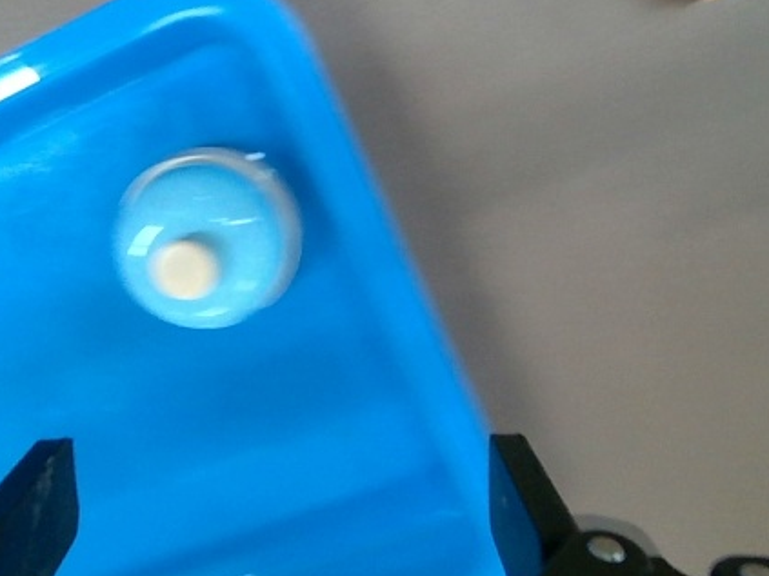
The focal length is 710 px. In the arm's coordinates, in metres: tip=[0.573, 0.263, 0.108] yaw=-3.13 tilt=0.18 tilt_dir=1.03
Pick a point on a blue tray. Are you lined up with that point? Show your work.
Blue tray: at (280, 464)
Where the gripper would land: (323, 273)
Gap right in the image ≈ -0.020 m
Gap up in the image ≈ -0.088 m
Image right, in the arm's axes = (cos(yaw), sin(yaw)) = (cos(-3.13), sin(-3.13)) = (-1.000, -0.012)
Image up, in the arm's axes = (-sin(yaw), cos(yaw)) = (0.012, -1.000)
Move = gap right · image right + gap up · image up = -0.020 · (-1.000, -0.012) + (-0.088) · (0.012, -1.000) = (0.019, 0.088) m
Target = tip + move = (0.573, 0.263) + (0.019, 0.088) = (0.592, 0.351) m
Length of the move = √(0.019² + 0.088²) = 0.090 m
Lined up (within 0.02 m)? 0.090 ≥ 0.02, so no
